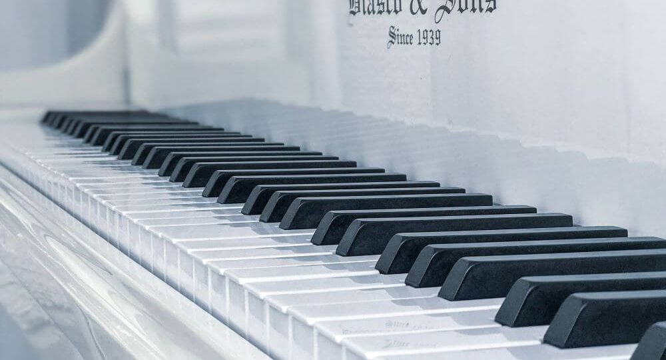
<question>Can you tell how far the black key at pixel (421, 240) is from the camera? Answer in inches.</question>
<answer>22.3 in</answer>
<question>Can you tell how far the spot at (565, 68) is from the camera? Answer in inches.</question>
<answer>25.7 in</answer>
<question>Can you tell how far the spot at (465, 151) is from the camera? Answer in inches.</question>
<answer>29.0 in</answer>
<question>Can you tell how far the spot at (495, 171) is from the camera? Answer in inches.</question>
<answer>27.9 in</answer>
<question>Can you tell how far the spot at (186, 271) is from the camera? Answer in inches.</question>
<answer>23.5 in</answer>
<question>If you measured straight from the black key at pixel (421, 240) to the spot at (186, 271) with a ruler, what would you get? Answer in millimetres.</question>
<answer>89 mm</answer>
